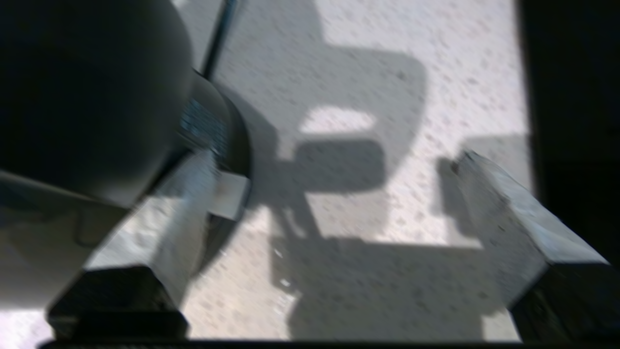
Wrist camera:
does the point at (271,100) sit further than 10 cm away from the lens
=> yes
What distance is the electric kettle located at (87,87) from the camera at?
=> 6.3 cm
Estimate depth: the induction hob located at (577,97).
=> 13.4 cm
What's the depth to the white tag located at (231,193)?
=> 12.0 cm
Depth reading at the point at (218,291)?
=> 15.9 cm
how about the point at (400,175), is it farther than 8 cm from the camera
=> yes
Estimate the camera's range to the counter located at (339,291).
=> 14.3 cm
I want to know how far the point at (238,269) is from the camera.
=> 16.0 cm
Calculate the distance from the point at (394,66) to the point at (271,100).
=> 7.3 cm
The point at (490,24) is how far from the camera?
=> 16.0 cm
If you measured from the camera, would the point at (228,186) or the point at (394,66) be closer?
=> the point at (228,186)
